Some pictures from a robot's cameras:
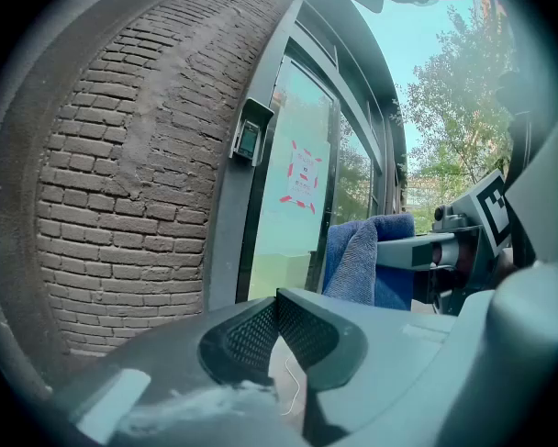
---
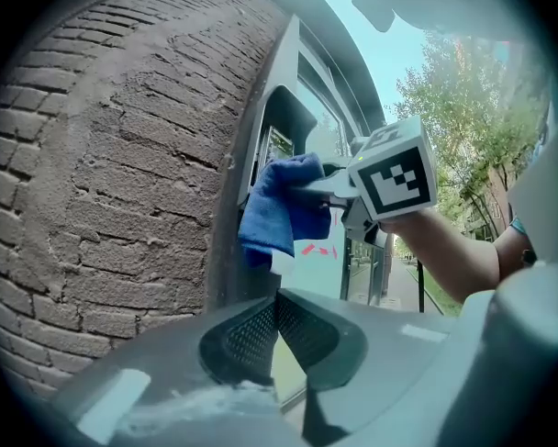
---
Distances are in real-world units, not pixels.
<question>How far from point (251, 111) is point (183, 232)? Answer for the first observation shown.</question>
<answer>About 57.7 cm, straight-line.</answer>
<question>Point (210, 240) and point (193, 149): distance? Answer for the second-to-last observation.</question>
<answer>Roughly 39.8 cm in a straight line.</answer>
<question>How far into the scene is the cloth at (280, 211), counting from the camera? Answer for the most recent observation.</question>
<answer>18.1 cm, roughly.</answer>
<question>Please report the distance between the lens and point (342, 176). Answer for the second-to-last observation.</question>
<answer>About 147.4 cm from the camera.</answer>
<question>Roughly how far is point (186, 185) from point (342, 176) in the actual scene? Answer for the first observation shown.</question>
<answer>Close to 153.2 cm.</answer>
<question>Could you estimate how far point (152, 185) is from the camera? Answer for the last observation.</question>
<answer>It's roughly 20.8 cm from the lens.</answer>
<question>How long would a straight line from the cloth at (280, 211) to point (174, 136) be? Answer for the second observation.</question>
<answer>roughly 29.5 cm</answer>
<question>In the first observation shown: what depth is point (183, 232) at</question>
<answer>Close to 50.8 cm.</answer>
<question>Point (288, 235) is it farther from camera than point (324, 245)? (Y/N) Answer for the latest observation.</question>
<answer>N.</answer>
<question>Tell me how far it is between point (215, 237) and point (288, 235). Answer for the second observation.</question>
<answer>Just about 16.7 cm.</answer>
